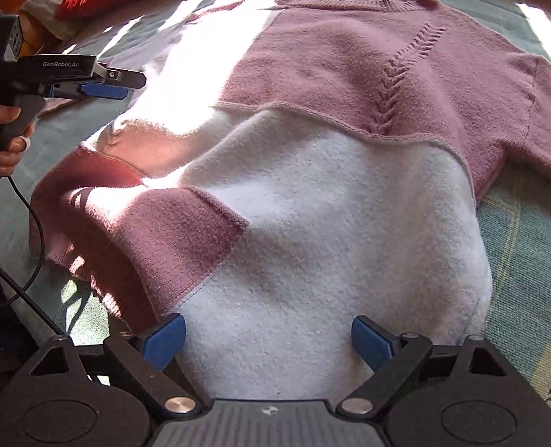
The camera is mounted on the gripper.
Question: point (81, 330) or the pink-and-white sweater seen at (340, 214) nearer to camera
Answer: pink-and-white sweater seen at (340, 214)

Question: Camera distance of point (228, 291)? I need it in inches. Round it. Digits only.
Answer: 7

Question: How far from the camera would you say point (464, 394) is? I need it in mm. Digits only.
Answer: 50

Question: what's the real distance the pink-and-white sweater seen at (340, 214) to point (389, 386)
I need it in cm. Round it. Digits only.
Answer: 13

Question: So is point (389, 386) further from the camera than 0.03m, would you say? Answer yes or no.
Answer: Yes.

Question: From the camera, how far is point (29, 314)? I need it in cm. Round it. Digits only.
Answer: 25

